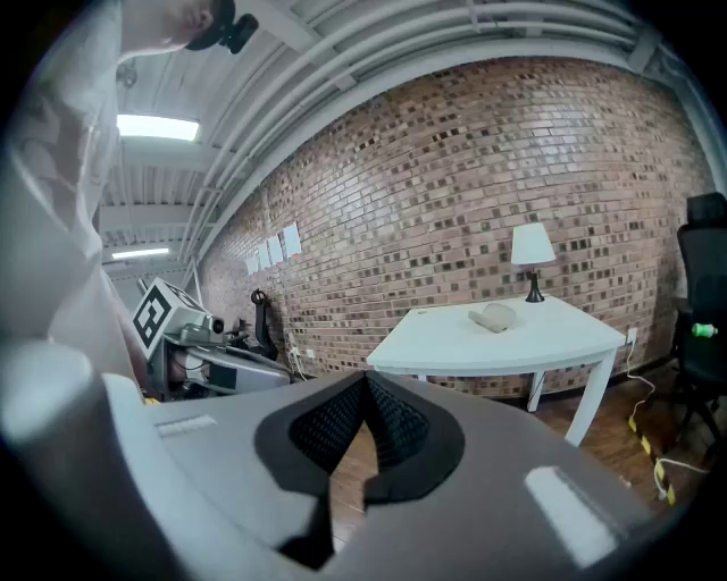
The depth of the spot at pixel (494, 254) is 788 millimetres.
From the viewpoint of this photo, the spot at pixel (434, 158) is 837 millimetres away.
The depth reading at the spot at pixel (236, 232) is 2077 millimetres.
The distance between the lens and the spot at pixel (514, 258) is 653 millimetres.
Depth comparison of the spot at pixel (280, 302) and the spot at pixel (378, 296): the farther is the spot at pixel (280, 302).
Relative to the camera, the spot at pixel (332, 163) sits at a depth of 1169 millimetres.
